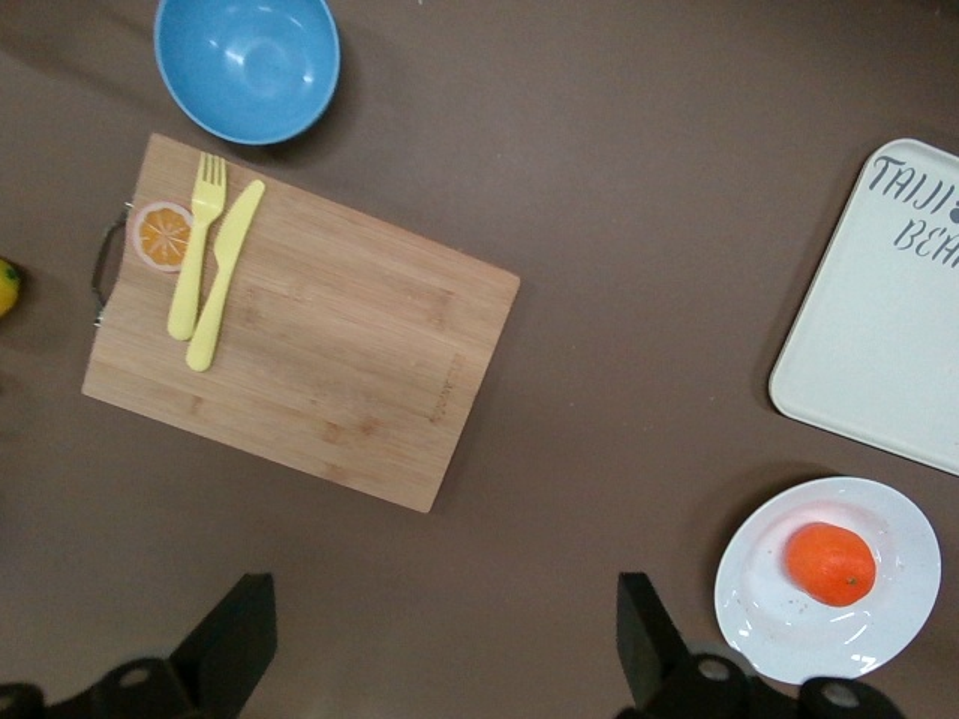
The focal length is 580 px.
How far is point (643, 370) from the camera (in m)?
0.540
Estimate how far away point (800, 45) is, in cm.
48.9
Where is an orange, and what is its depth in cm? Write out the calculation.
Pixel: (830, 565)
Edge pixels: (804, 589), (857, 536)
Size in pixels = sqrt((857 - 804)**2 + (589 - 536)**2) = 75 px
True size ~ 7.1 cm
Distance from the camera = focal length * true size / size in pixels = 580 * 7.1 / 75 = 54.9 cm
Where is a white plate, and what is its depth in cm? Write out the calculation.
Pixel: (794, 637)
Edge pixels: (749, 659), (909, 499)
Size in pixels = sqrt((909 - 749)**2 + (659 - 499)**2) = 226 px
True size ~ 22.1 cm
Distance from the camera = focal length * true size / size in pixels = 580 * 22.1 / 226 = 56.7 cm
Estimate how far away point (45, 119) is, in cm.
47.7
